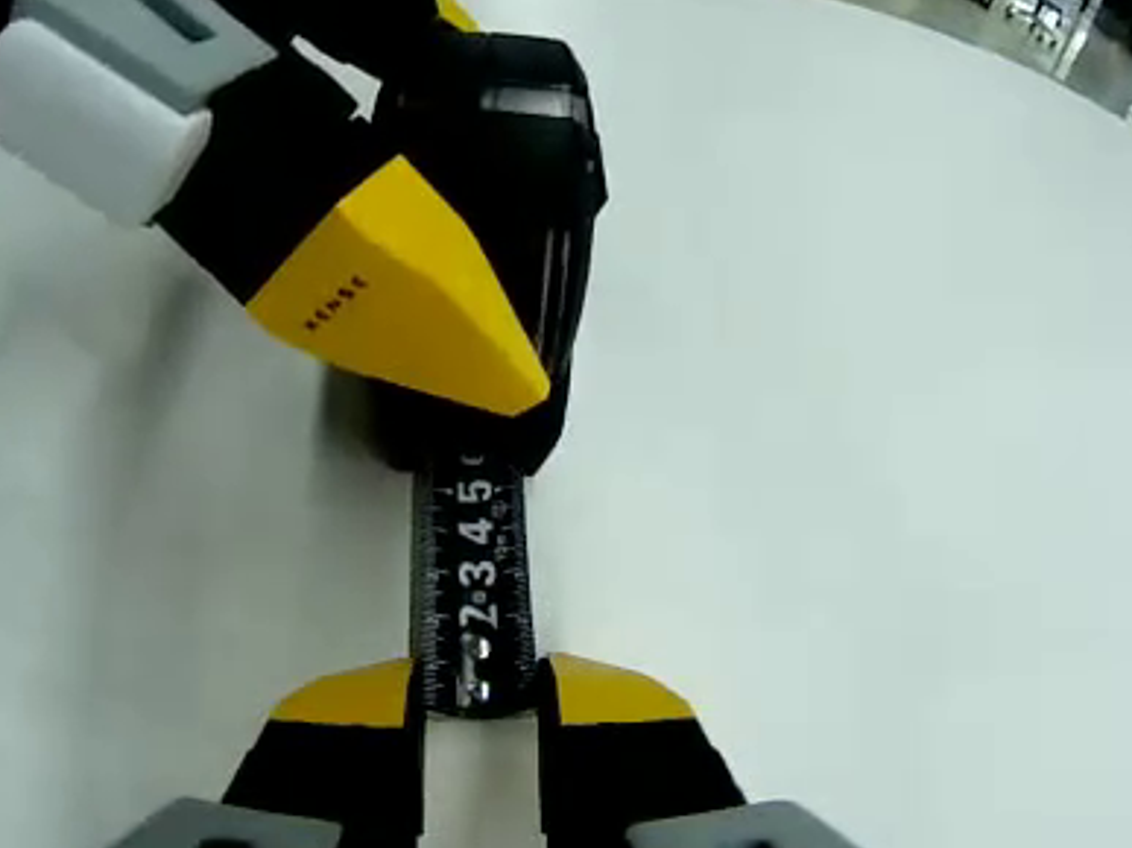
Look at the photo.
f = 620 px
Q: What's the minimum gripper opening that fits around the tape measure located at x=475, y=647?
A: approx. 2.3 cm
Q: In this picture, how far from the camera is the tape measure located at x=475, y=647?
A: approx. 10.9 cm
